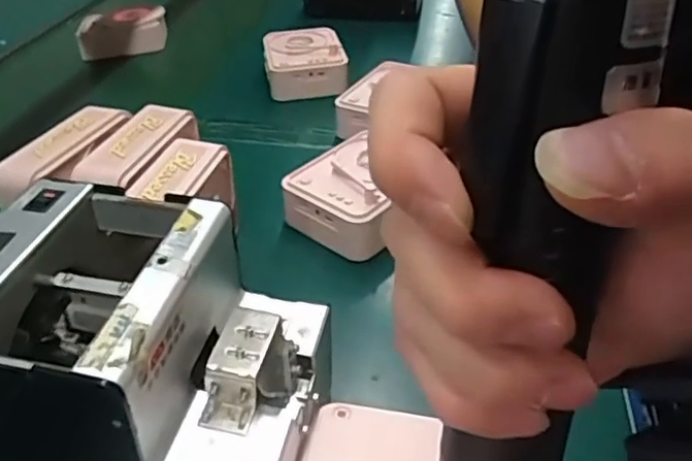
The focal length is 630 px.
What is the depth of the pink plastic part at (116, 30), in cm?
99.8
